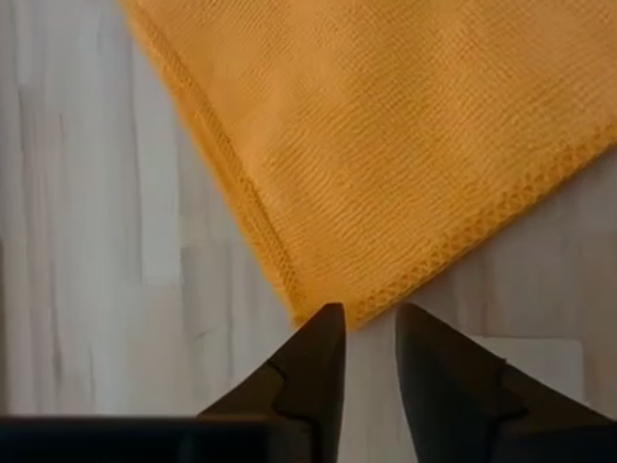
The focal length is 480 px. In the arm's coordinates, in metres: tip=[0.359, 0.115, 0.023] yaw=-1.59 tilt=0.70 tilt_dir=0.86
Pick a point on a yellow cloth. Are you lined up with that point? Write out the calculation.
Yellow cloth: pixel (398, 104)
Going straight down, the gripper lands at: (426, 321)
Error right in the image ≈ -0.002 m
Error up in the image ≈ 0.060 m
Image right, in the arm's axes = (cos(yaw), sin(yaw)) = (cos(-1.59), sin(-1.59)) = (-0.019, -1.000)
Image up, in the arm's axes = (-sin(yaw), cos(yaw)) = (1.000, -0.019)
Move = error right × image right + error up × image up = -0.002 × (-0.019, -1.000) + 0.060 × (1.000, -0.019) = (0.060, 0.001) m
Goal = tip + move = (0.359, 0.115) + (0.060, 0.001) = (0.419, 0.116) m
Length of the move = √(0.060² + 0.001²) = 0.060 m
Lined up (within 0.02 m)? 0.060 ≥ 0.02, so no
